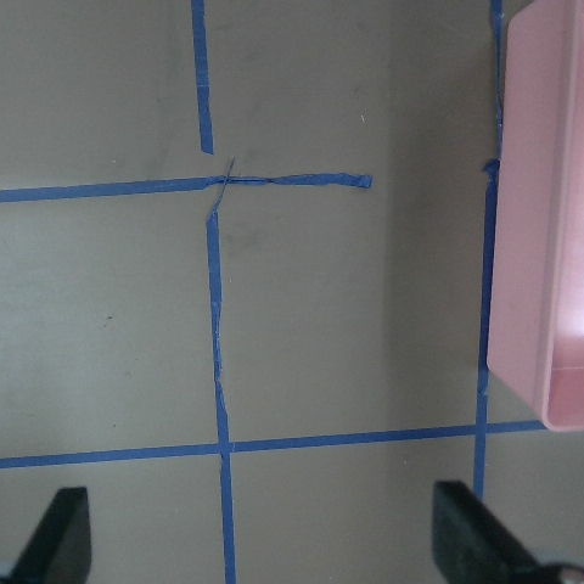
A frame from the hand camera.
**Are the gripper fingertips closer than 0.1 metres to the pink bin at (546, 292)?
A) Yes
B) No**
B

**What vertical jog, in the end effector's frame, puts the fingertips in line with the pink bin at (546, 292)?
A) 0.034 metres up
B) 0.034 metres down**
A

